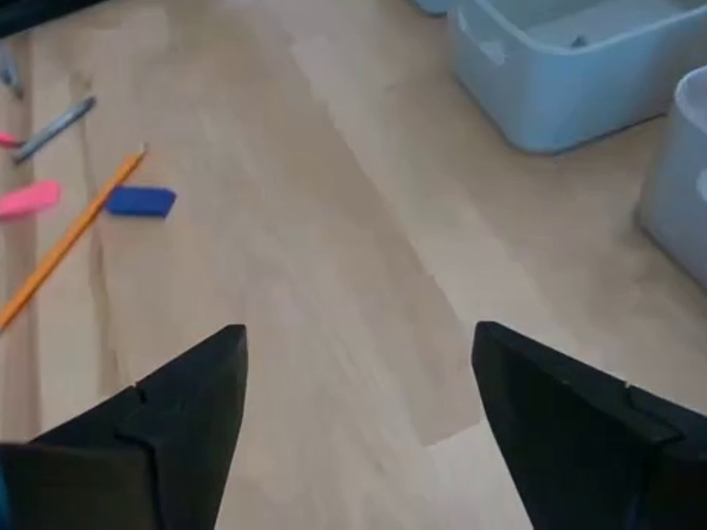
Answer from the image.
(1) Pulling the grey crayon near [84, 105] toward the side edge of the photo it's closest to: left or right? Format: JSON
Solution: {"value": "left"}
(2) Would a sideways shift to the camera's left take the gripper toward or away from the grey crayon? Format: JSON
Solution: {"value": "toward"}
